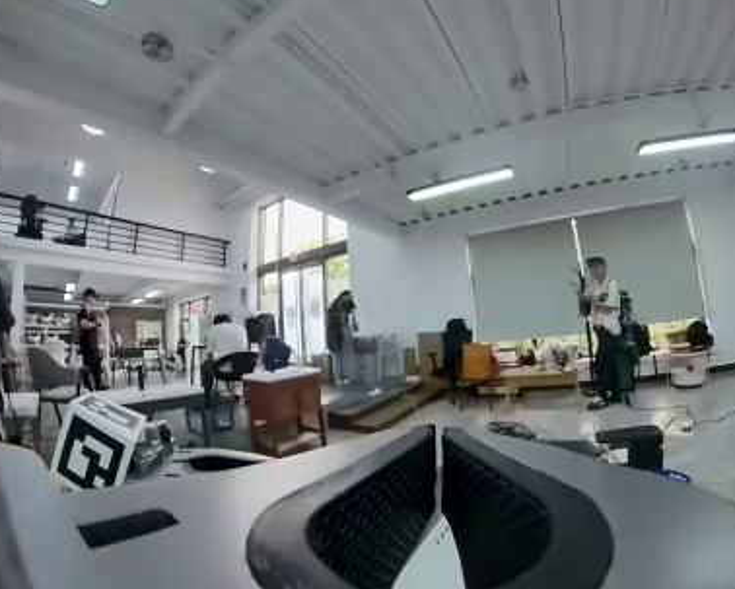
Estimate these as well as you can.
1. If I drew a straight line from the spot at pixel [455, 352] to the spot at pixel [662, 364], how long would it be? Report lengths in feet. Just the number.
9.5
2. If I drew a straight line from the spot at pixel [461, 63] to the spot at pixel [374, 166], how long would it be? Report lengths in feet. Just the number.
5.3
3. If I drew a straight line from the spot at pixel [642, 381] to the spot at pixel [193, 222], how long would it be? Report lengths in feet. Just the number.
30.3
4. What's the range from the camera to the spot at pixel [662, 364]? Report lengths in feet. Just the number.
8.2
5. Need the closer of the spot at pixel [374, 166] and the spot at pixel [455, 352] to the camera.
spot at pixel [374, 166]
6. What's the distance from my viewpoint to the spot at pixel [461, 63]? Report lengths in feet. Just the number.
5.5
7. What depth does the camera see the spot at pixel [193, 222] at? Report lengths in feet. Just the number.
22.2
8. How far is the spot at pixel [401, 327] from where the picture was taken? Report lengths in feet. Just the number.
16.8
